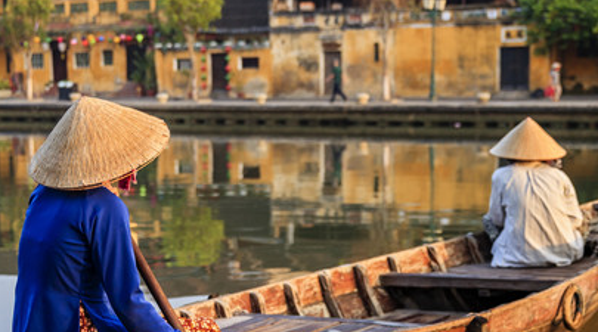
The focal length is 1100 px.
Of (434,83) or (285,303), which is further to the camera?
(434,83)

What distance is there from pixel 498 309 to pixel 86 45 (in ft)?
98.7

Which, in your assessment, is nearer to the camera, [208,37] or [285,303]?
[285,303]

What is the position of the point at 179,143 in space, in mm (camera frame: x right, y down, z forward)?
(-2313, -427, 21380)

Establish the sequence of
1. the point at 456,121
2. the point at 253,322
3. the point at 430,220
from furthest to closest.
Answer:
the point at 456,121
the point at 430,220
the point at 253,322

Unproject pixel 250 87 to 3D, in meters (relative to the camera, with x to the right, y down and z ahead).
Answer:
(-1.41, -2.26, 31.92)

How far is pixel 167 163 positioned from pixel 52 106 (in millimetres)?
10786

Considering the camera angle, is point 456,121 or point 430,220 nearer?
point 430,220

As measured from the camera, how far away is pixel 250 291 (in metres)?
5.42

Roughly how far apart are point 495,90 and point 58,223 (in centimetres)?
2580

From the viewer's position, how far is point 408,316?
19.9 ft

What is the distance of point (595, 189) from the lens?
13.0 meters

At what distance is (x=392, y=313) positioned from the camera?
242 inches

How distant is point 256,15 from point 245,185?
18.6 m

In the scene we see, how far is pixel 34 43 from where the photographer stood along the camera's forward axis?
35158 mm

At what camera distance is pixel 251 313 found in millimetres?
5328

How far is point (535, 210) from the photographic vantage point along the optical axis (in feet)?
21.7

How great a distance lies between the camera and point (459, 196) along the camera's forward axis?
41.9ft

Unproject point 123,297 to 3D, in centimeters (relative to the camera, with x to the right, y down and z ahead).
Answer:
(-60, 45, 374)

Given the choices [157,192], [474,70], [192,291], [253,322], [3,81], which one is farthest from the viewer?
[3,81]

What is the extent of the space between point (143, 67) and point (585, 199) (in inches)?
891

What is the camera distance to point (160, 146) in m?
3.98

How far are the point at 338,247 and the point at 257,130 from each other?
49.2 ft
